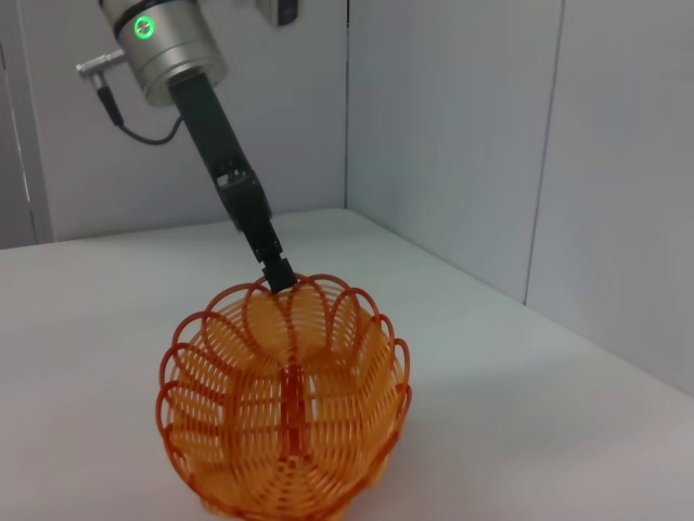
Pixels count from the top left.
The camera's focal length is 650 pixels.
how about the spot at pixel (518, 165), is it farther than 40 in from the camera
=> no
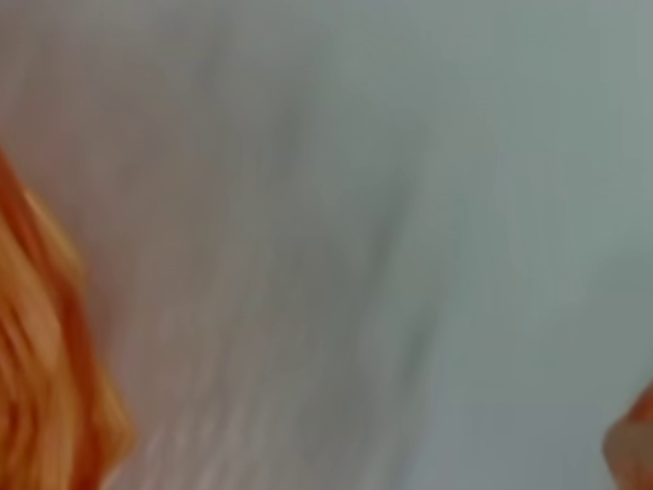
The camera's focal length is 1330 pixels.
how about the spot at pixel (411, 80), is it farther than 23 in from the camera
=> no
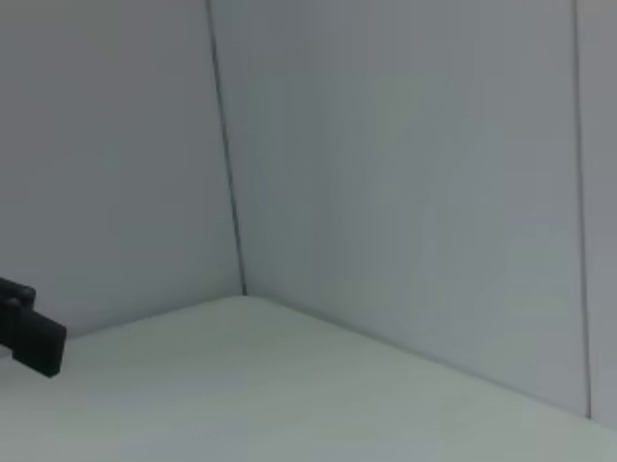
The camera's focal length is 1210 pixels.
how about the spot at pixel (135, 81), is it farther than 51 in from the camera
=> no
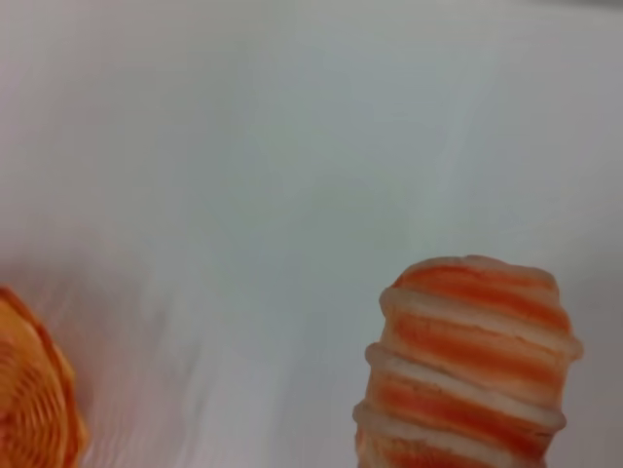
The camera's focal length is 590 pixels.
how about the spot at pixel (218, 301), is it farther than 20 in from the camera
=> no
